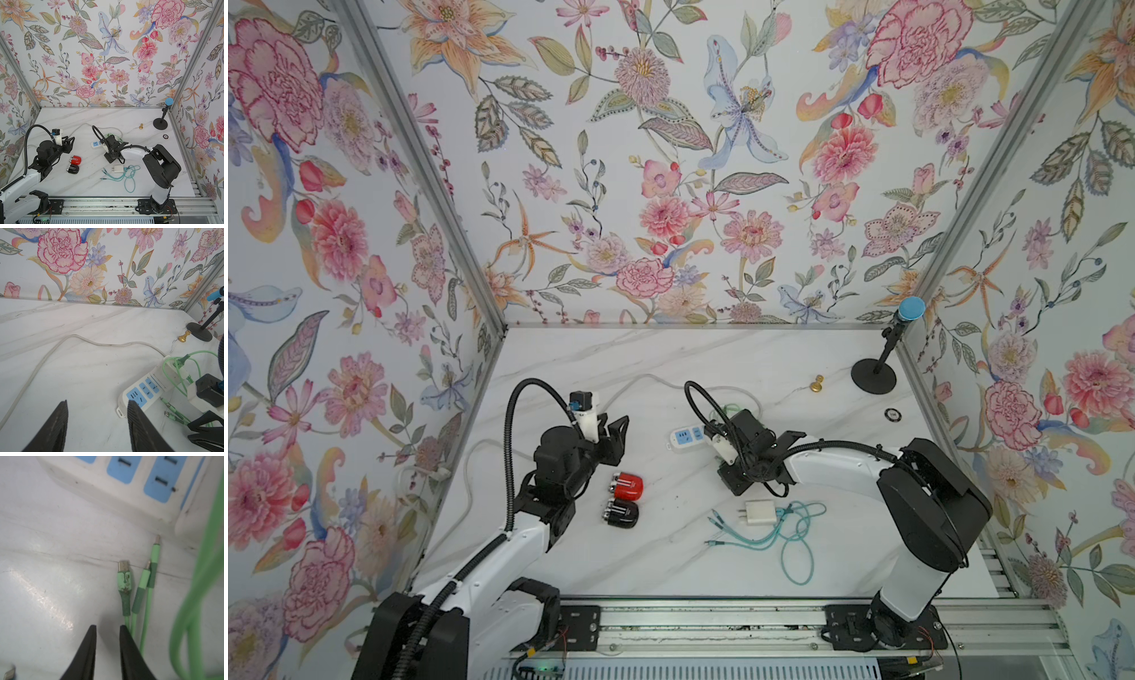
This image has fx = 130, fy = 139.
Operator: Lateral offset, tool tip to the white power strip at 144,392? A rough figure will do. Don't use digits.
Robot: right: ten centimetres
Operator: Please estimate how far the white power strip at 144,392 lies ahead of the gripper tips along its pointing axis. A rough figure will do. Don't use digits.
Robot: thirteen centimetres
